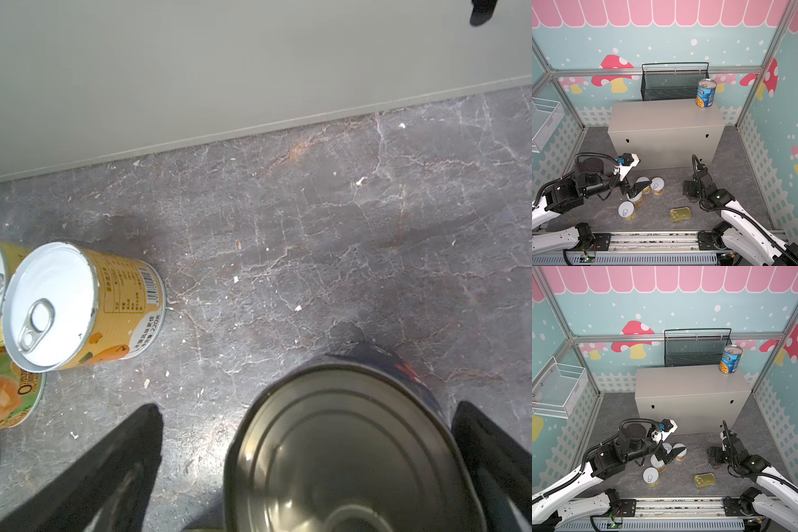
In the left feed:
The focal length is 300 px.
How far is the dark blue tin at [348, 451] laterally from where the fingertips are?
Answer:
0.5 in right
